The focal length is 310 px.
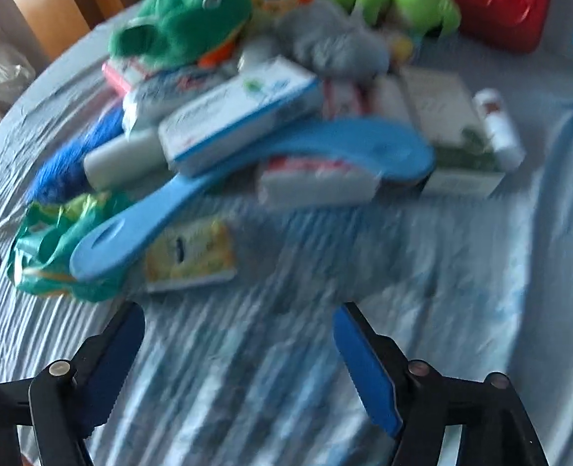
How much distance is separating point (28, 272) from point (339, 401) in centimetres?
26.5

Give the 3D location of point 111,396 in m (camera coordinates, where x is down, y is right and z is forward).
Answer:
(0.053, -0.053, 0.075)

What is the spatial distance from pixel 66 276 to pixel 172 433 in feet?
0.474

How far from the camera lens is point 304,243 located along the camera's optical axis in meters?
0.230

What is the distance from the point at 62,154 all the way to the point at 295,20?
0.270 meters

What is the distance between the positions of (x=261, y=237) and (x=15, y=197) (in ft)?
1.086

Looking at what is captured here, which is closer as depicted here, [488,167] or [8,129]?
[488,167]

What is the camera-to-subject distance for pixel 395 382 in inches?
2.90

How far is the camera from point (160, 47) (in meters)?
0.217

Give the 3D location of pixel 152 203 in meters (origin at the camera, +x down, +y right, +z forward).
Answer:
(-0.019, -0.088, 0.189)

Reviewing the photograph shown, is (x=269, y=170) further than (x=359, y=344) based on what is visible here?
Yes

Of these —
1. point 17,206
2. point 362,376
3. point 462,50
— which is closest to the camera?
point 362,376

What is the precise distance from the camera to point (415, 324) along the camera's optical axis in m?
0.196

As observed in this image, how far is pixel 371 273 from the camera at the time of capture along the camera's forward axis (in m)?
0.215

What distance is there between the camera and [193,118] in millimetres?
210

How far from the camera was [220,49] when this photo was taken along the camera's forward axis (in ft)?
0.814

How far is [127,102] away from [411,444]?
31.1 centimetres

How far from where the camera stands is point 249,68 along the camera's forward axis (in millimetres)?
231

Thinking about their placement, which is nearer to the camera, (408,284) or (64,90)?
(408,284)

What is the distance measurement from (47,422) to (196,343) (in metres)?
0.161

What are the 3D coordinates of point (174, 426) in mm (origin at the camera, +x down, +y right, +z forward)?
(139, -73, 174)

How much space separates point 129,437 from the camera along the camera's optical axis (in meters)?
0.169

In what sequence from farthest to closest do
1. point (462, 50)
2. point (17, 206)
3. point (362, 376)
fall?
point (462, 50) > point (17, 206) > point (362, 376)
